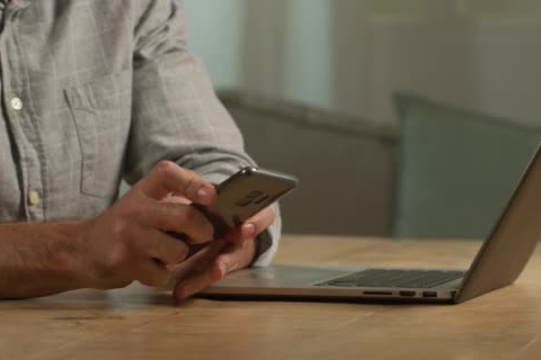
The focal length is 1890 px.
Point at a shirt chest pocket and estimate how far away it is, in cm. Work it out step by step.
Location: (102, 129)
Endpoints: (100, 197), (103, 77)
Span in the image = √((103 - 100)² + (197 - 77)²) = 120 px
Physical span ≈ 13.5 cm
Depth = focal length × physical span / span in the image = 1890 × 13.5 / 120 = 212.6 cm
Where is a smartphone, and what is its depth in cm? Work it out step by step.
Location: (246, 197)
Endpoints: (207, 218), (289, 174)
Span in the image = √((289 - 207)² + (218 - 174)²) = 93 px
Physical span ≈ 7.8 cm
Depth = focal length × physical span / span in the image = 1890 × 7.8 / 93 = 158.5 cm
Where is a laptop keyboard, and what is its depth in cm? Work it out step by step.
Location: (395, 278)
Endpoints: (315, 285), (463, 273)
Span in the image = √((463 - 315)² + (285 - 273)²) = 148 px
Physical span ≈ 14.0 cm
Depth = focal length × physical span / span in the image = 1890 × 14.0 / 148 = 178.8 cm
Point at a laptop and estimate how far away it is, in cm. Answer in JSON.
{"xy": [504, 234], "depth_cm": 167.5}
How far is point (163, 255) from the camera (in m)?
1.647
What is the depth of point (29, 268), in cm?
167.9
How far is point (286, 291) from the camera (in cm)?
168.3
